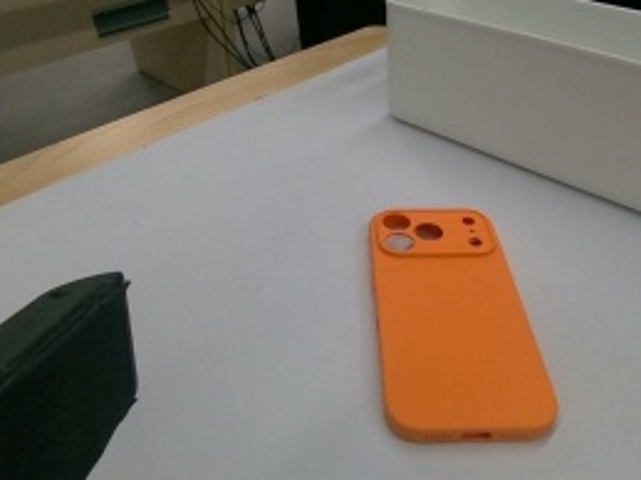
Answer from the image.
the surface at (273, 283) observed depth: 11.9 inches
the surface at (308, 8) observed depth: 60.4 inches
the surface at (483, 115) observed depth: 15.0 inches
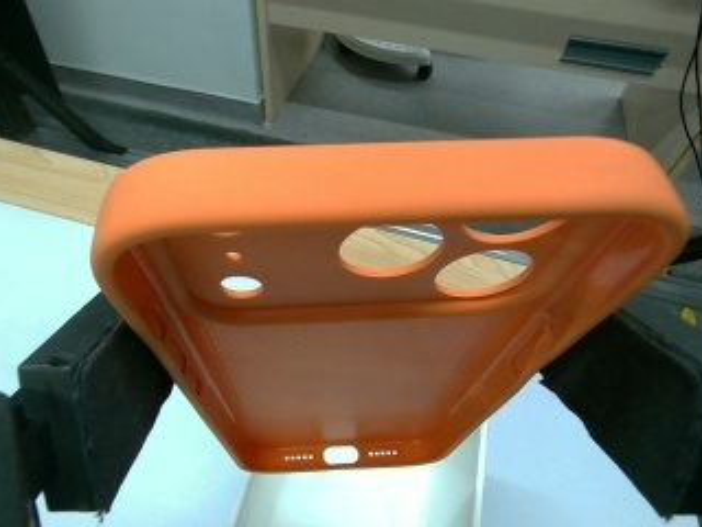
the surface at (180, 40) observed depth: 54.2 inches
the surface at (108, 150) observed depth: 55.4 inches
the surface at (657, 51) observed depth: 44.3 inches
